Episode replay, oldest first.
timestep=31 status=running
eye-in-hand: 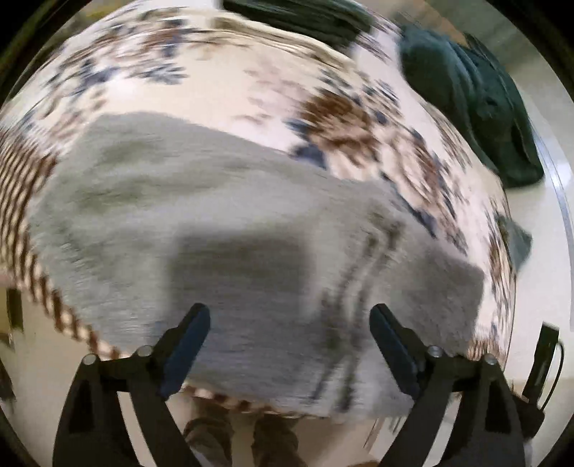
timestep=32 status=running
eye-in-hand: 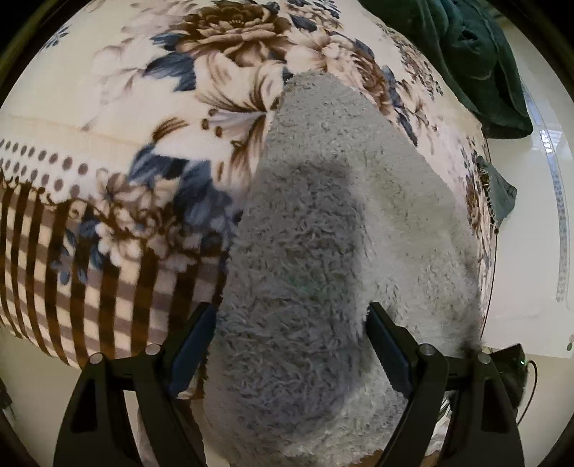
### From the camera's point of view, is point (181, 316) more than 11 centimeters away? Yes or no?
yes

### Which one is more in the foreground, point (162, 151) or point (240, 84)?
point (162, 151)

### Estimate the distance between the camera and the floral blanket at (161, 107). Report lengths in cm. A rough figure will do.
14 centimeters

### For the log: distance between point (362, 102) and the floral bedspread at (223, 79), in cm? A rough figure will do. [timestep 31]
26 centimeters

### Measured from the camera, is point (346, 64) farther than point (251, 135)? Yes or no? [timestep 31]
yes

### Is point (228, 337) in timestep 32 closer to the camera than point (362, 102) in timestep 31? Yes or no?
yes

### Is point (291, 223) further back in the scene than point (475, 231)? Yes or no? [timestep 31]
no

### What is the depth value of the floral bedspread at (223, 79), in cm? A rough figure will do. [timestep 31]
25 centimeters

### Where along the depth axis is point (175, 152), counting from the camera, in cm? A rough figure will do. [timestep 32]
15 centimeters

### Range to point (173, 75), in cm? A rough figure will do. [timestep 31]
23 centimeters

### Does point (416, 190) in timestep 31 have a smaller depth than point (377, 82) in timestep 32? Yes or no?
no

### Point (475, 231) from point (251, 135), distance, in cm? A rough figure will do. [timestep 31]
56 centimeters

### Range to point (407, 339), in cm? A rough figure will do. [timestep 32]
7 centimeters

